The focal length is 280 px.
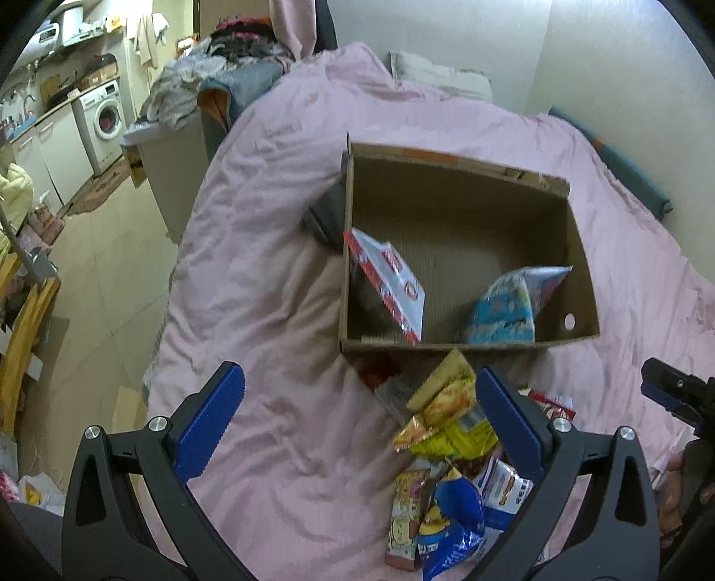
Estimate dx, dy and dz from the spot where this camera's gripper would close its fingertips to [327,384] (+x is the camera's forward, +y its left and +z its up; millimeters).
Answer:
(117, 30, -56)

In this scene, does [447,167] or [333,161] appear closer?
[447,167]

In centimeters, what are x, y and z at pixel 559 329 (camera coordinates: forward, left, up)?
(28.1, -25.5, -5.3)

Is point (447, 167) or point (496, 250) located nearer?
point (447, 167)

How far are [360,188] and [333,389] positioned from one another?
0.213 meters

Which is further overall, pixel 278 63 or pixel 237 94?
pixel 278 63

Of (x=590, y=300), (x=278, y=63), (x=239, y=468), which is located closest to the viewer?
(x=239, y=468)

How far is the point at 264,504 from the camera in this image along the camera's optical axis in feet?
0.555

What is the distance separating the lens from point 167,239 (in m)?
0.987

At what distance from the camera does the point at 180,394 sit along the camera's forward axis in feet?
0.673

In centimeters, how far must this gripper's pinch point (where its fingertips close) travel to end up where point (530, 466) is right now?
9.1

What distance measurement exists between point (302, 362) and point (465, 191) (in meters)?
0.256

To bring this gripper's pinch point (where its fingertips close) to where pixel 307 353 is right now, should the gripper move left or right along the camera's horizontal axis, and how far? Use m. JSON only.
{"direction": "left", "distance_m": 0.051}

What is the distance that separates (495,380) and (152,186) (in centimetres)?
101.1

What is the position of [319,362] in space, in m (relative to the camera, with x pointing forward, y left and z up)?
(0.261, 0.039, -0.073)

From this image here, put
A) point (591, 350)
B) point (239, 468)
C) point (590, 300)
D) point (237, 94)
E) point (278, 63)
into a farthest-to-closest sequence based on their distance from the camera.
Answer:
point (278, 63) > point (237, 94) > point (591, 350) > point (590, 300) > point (239, 468)

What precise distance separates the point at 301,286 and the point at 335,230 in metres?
0.088

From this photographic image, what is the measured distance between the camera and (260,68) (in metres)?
0.461

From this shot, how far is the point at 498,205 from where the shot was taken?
11.97 inches

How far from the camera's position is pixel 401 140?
60.8cm

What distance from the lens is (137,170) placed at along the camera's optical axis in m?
0.631

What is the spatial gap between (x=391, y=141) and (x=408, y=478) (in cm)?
64.6

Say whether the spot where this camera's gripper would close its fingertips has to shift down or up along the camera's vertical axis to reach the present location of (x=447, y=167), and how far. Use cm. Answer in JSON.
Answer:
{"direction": "up", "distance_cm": 15.8}

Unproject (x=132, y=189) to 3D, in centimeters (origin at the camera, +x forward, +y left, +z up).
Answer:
(123.8, 145.6, 62.6)

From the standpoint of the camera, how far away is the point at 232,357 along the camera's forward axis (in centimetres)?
24.0

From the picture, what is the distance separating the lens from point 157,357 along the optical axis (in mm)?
247

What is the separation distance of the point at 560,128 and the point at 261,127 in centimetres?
121.9
